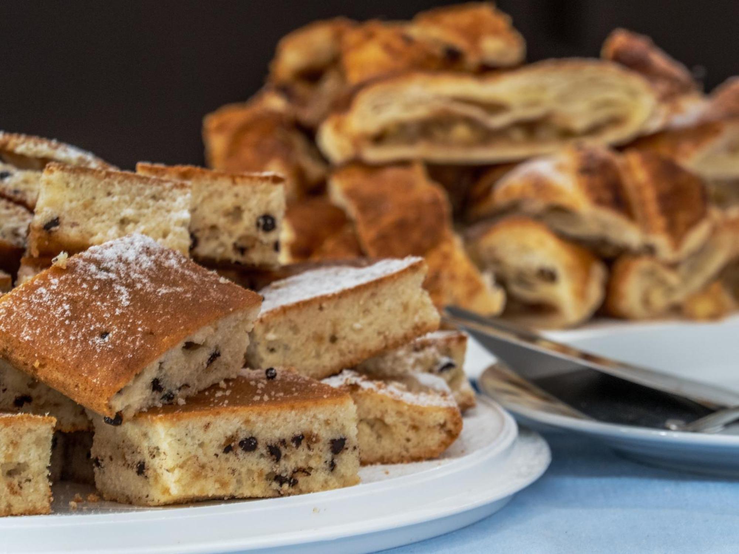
Input: How far away from the viewer does the chocolate chip cake slice at (232, 443) sit? Reply in plain English.
Output: Roughly 273 millimeters from the viewpoint.
